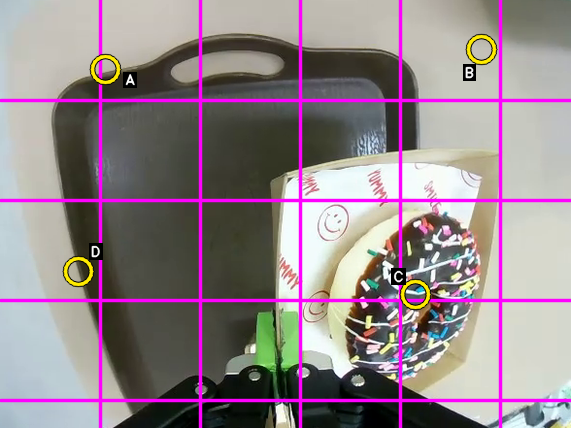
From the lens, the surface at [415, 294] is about 144 mm away.
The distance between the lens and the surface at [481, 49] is 278 mm.
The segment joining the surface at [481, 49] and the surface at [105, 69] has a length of 339 mm.
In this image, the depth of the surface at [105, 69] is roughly 245 mm.
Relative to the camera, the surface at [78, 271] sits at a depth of 269 mm.
